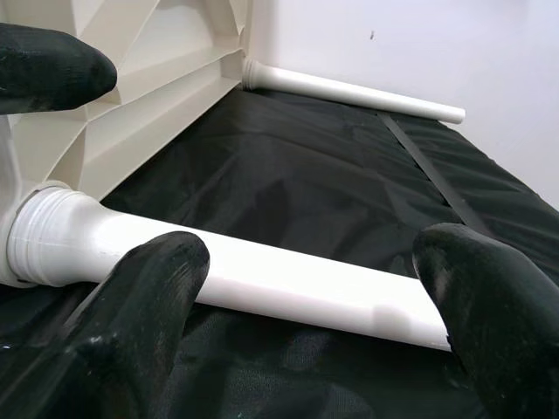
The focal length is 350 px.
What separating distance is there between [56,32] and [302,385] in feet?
0.442

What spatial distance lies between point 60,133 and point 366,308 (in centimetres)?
15.9

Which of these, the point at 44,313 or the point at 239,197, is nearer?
the point at 44,313

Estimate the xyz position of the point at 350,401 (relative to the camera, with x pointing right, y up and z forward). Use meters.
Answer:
(0.025, -0.072, 0.124)

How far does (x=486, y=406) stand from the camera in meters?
0.068

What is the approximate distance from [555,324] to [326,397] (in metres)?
0.088

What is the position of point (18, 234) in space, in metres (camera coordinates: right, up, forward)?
(-0.102, -0.014, 0.136)

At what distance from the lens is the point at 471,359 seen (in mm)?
71

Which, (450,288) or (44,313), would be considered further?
(44,313)

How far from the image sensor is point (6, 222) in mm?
134

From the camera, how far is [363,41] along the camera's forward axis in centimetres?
59.1

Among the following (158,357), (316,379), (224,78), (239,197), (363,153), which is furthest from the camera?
(224,78)

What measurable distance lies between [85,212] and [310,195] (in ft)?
0.513

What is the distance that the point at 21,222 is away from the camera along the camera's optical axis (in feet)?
0.448

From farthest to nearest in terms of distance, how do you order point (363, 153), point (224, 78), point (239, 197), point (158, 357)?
point (224, 78) > point (363, 153) > point (239, 197) > point (158, 357)

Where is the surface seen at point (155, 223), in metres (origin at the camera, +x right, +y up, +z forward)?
(-0.056, -0.011, 0.157)

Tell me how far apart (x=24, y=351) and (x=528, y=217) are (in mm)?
349

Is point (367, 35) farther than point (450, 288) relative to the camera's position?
Yes

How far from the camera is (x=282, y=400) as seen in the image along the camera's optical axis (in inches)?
4.73

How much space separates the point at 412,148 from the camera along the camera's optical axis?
0.429 m

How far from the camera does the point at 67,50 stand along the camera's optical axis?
9.2 cm

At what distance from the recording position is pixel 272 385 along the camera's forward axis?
125mm

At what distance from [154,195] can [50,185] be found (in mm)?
81
